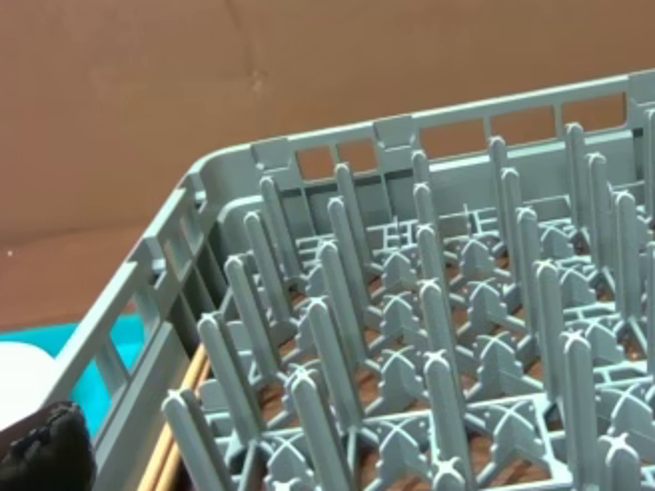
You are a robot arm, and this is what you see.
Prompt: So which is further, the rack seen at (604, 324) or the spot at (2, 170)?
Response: spot at (2, 170)

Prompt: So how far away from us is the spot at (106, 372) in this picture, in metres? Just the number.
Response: 0.328

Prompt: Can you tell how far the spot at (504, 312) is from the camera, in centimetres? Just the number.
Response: 37.8

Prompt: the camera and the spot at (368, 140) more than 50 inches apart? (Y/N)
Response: N

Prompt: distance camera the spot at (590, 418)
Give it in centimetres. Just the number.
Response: 25.6

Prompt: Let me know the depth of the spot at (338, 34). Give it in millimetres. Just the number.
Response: 567

